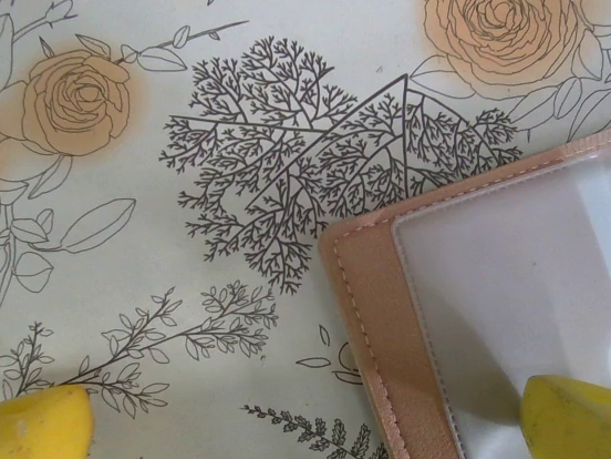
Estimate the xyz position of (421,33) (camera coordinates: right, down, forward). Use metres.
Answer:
(0.028, -0.047, 0.106)

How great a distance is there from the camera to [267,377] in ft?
0.33

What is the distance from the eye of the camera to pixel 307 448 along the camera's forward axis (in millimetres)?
98

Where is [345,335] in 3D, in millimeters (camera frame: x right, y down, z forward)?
(9, 25, 100)

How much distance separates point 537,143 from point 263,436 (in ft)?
0.31

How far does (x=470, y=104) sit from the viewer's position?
0.10 m

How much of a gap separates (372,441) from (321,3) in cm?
10.5

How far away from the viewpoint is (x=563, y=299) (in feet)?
0.33

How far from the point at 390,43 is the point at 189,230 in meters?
0.07

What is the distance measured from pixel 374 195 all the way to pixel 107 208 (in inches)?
2.51

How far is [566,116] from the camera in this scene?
0.10 meters

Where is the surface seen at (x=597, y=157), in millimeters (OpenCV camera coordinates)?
(69, -17, 103)

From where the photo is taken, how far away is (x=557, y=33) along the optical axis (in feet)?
0.35

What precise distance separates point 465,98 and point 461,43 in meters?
0.01

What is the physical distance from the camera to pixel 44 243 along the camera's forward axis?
0.10 meters

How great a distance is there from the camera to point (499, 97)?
0.346 feet

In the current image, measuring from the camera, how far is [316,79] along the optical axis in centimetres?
10.5

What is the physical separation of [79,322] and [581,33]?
0.14 meters
